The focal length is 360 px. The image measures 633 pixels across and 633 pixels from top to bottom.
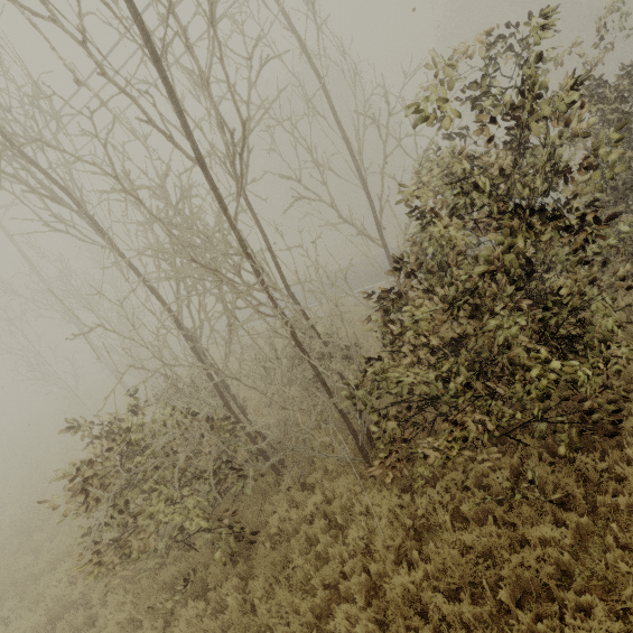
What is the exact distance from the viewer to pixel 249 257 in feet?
15.2

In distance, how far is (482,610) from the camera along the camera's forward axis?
4178 mm

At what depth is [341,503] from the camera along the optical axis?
643 centimetres

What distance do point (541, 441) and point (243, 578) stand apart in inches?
226

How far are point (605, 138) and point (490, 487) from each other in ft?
23.3

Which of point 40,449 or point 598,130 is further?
point 40,449

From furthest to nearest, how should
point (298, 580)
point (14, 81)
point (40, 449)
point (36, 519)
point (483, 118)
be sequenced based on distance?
1. point (40, 449)
2. point (36, 519)
3. point (14, 81)
4. point (298, 580)
5. point (483, 118)

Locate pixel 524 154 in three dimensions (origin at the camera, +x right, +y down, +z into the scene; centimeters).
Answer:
(293, -227, 512)

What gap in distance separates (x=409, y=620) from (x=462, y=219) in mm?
5093

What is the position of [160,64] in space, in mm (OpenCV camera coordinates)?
(-1385, -2237, 3291)

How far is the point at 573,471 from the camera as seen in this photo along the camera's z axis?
5.04m

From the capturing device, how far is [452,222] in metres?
4.02

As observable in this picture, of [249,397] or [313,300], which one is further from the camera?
[313,300]

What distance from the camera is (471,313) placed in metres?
4.17

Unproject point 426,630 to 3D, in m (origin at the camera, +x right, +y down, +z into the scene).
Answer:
(1.32, 3.77, 4.15)

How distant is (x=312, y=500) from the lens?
21.5 feet

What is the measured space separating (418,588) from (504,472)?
2.13 metres

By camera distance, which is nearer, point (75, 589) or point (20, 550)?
point (75, 589)

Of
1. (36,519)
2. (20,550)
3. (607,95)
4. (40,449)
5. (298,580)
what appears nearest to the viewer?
(298,580)

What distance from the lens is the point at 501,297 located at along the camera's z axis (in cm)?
405

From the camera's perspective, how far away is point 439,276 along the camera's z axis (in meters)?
5.14

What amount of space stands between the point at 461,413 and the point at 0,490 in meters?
20.1
